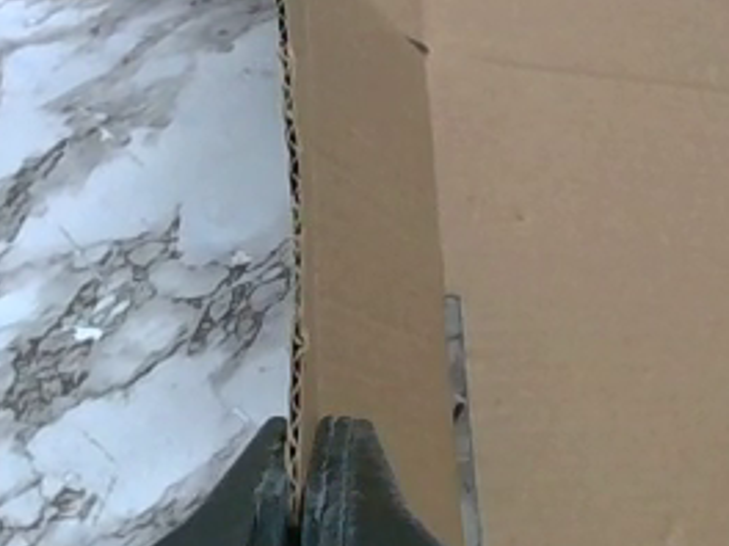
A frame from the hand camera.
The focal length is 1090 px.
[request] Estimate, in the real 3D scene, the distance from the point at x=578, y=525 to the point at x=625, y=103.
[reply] 11 cm
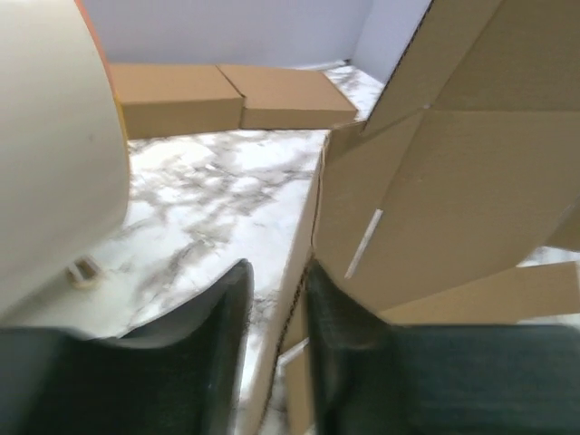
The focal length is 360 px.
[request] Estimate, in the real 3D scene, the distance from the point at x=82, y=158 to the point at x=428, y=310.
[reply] 29 cm
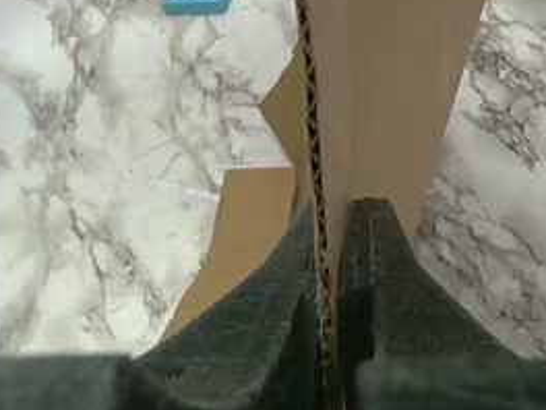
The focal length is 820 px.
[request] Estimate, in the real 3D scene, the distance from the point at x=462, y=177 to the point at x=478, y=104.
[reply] 7 cm
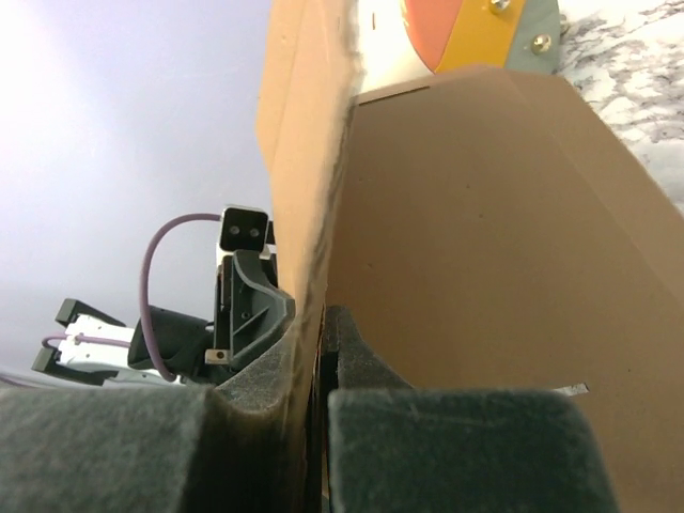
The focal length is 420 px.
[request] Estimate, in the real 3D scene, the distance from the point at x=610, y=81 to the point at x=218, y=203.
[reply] 70 cm
